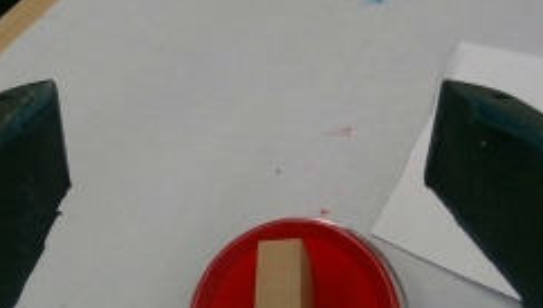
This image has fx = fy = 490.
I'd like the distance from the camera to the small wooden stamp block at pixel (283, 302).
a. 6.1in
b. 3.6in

a. 6.1in

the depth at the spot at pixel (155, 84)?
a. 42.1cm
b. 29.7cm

b. 29.7cm

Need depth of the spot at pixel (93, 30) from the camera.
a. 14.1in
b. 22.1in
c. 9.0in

a. 14.1in

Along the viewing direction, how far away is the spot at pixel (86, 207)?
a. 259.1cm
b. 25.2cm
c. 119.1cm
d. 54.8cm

b. 25.2cm

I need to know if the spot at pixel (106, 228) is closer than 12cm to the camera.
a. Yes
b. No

b. No

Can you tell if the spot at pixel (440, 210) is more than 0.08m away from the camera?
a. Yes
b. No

a. Yes

